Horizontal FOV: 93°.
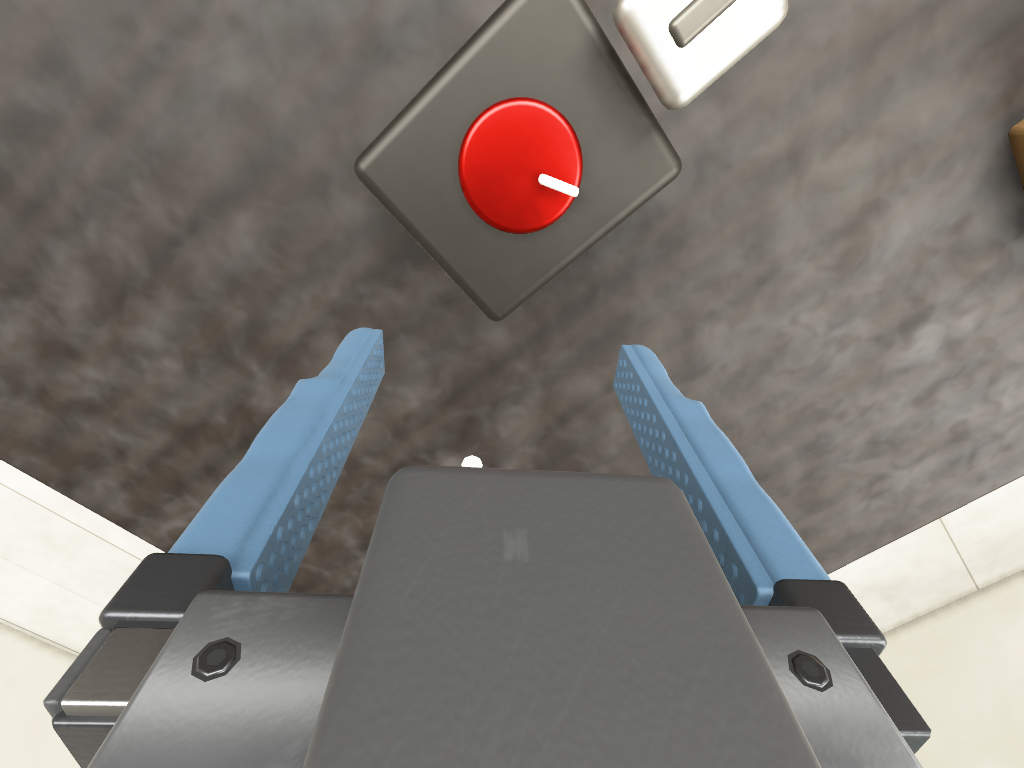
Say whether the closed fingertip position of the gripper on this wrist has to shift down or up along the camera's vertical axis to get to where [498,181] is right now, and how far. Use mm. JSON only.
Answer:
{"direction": "up", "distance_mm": 97}

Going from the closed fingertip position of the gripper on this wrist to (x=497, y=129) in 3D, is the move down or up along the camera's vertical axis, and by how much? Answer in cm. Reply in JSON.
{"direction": "up", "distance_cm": 11.8}

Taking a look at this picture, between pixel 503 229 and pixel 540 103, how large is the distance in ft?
0.21

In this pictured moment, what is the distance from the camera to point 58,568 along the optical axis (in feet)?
5.18

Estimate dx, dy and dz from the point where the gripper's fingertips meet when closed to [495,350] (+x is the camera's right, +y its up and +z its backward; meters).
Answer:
(-0.012, 0.022, -0.282)

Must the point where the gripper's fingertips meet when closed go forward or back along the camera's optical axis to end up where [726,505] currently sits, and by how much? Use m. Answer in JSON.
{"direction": "back", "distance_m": 0.071}

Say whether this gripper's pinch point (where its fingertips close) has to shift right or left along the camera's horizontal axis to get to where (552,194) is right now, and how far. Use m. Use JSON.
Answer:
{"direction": "right", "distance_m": 0.025}

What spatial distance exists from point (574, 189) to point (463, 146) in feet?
0.20

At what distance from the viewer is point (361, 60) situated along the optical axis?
0.34 m

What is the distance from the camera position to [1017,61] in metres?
0.36

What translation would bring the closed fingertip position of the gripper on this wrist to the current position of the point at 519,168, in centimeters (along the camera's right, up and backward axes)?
(0.7, 10.3, -8.2)

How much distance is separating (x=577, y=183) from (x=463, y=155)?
0.06 m

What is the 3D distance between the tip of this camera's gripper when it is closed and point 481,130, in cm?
13.9

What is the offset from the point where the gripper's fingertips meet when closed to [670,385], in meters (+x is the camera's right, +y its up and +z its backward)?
(0.050, -0.009, 0.027)

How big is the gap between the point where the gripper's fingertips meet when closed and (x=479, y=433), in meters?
0.33

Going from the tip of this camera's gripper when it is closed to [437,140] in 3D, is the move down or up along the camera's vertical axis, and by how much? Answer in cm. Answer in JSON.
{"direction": "up", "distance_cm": 11.5}

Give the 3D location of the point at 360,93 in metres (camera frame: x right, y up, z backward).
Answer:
(-0.110, 0.210, -0.349)

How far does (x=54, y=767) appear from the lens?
1584mm

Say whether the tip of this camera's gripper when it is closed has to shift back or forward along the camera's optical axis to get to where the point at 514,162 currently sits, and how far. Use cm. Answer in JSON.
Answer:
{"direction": "forward", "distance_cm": 8.0}

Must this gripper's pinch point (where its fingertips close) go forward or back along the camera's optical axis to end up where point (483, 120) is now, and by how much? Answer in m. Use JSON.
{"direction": "forward", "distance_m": 0.071}
